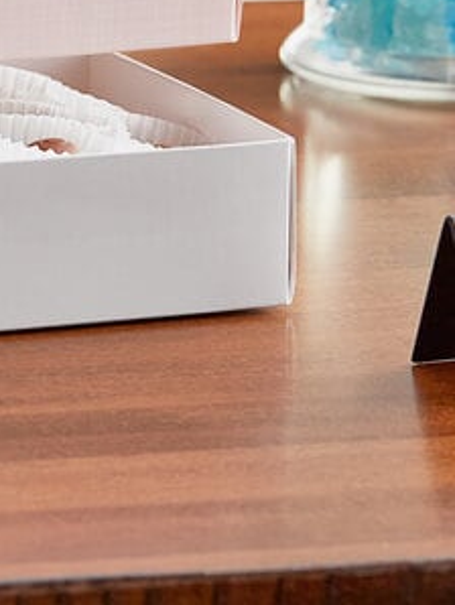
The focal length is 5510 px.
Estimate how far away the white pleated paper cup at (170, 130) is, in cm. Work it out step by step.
Edge pixels: (125, 118), (206, 140)
Real span ≈ 2.6 cm
Span in the image = √((206 - 125)² + (140 - 118)²) = 84 px
Depth = focal length · real span / span in the image = 5510 · 2.6 / 84 = 170.5 cm
